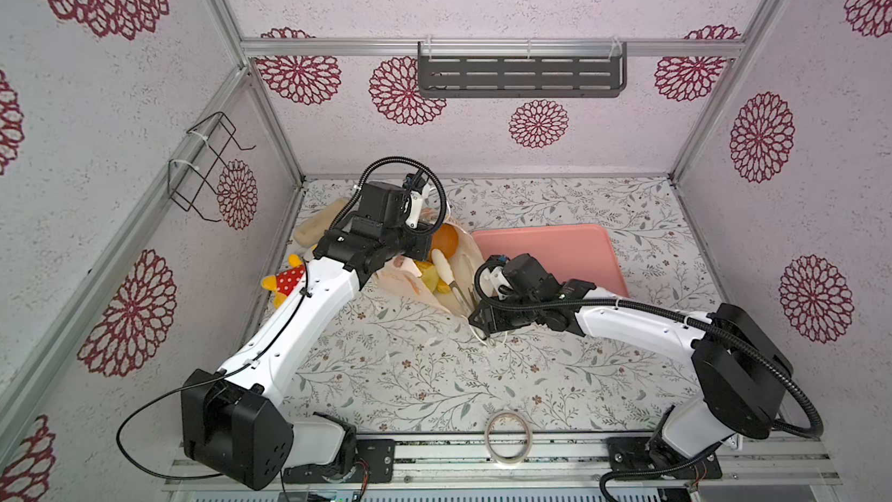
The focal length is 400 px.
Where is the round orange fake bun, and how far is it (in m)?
(444, 238), 0.932 m
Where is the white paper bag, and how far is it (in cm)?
(469, 262), 95.9 cm
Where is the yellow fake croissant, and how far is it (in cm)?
(427, 272), 88.1 cm
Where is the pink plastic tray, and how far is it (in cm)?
(589, 256), 105.9 cm
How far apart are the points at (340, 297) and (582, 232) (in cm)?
76.8
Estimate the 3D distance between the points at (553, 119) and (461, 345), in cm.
66.3
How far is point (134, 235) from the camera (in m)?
0.63
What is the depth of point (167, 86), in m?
0.74
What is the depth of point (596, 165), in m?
1.27
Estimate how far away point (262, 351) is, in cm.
43.6
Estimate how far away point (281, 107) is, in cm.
108.9
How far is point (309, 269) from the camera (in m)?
0.52
